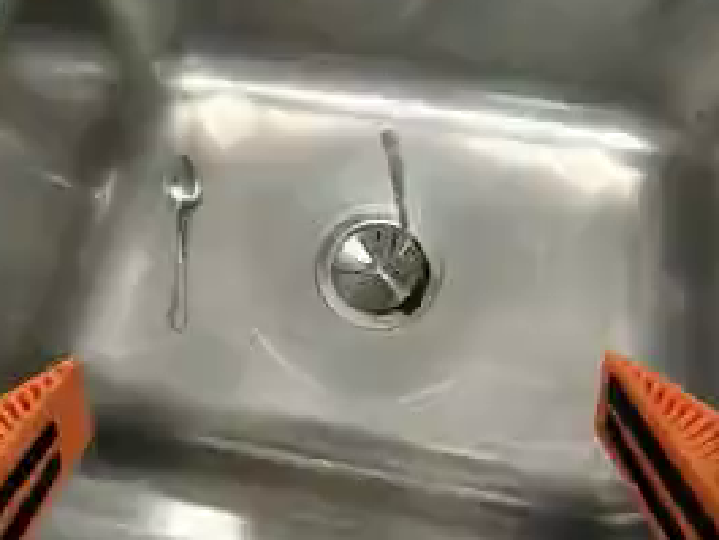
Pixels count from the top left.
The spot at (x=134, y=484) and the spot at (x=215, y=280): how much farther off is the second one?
Around 24.5 centimeters

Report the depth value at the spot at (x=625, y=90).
Around 57.3 centimeters

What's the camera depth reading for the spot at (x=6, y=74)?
Around 42.7 centimeters

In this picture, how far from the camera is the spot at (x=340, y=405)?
Around 55.5 centimeters

